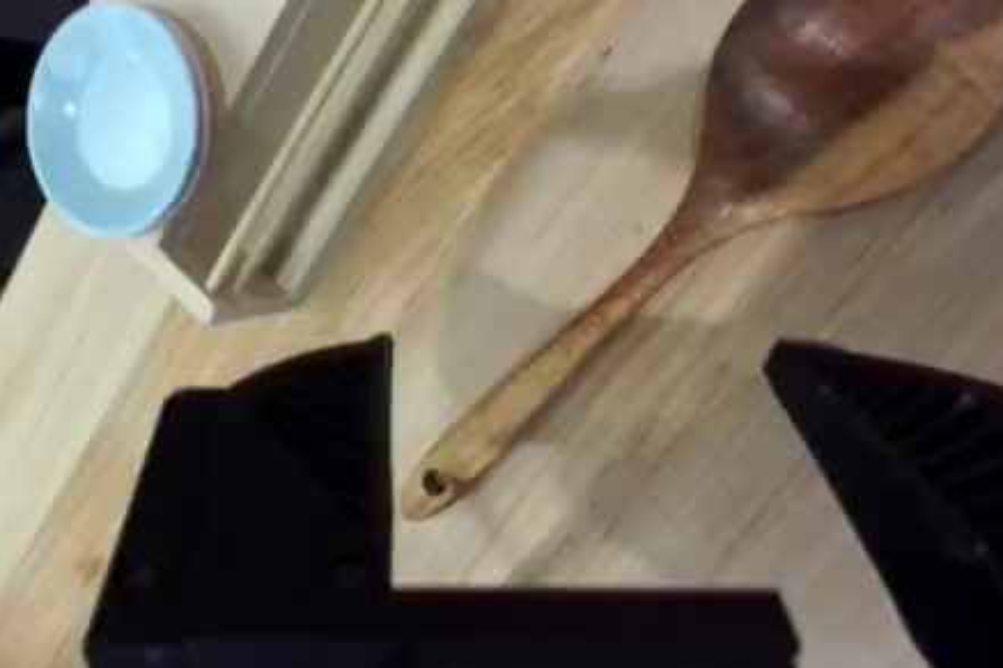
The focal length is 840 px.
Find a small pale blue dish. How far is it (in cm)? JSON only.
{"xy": [120, 118], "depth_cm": 28.4}
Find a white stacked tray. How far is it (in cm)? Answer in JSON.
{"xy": [345, 65], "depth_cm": 26.4}
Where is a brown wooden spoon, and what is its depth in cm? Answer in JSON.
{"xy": [815, 81], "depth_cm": 23.0}
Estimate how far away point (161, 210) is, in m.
0.275
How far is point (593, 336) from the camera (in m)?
0.268
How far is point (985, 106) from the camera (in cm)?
21.2
